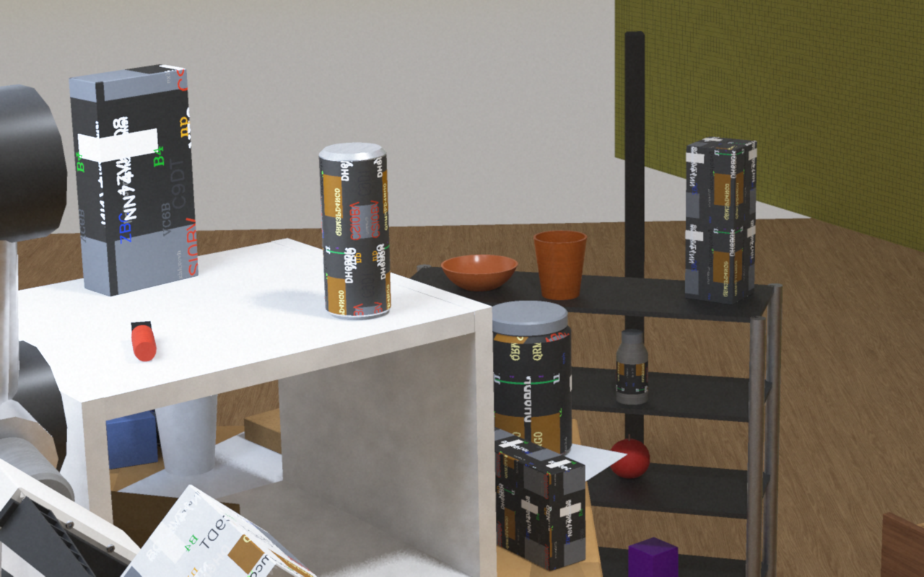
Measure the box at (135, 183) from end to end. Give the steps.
True size ≈ 18.4 cm
Endpoints: (127, 69), (143, 289)
Size in the image = √((143 − 127)² + (289 − 69)²) = 221 px
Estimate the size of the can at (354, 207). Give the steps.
True size ≈ 13.9 cm
Endpoints: (352, 142), (358, 319)
Size in the image = √((358 − 352)² + (319 − 142)²) = 177 px
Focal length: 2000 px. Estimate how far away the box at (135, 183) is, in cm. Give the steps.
Distance = focal length × true size / size in the image = 2000 × 18.4 / 221 = 166.5 cm
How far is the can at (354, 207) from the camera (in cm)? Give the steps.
Distance = focal length × true size / size in the image = 2000 × 13.9 / 177 = 157.1 cm
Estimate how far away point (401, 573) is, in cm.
167.3
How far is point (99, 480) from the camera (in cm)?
141.4
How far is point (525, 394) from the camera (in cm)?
194.7
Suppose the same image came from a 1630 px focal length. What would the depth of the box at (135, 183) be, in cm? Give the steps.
Distance = focal length × true size / size in the image = 1630 × 18.4 / 221 = 135.7 cm
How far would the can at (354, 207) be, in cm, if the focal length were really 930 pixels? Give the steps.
Distance = focal length × true size / size in the image = 930 × 13.9 / 177 = 73.0 cm
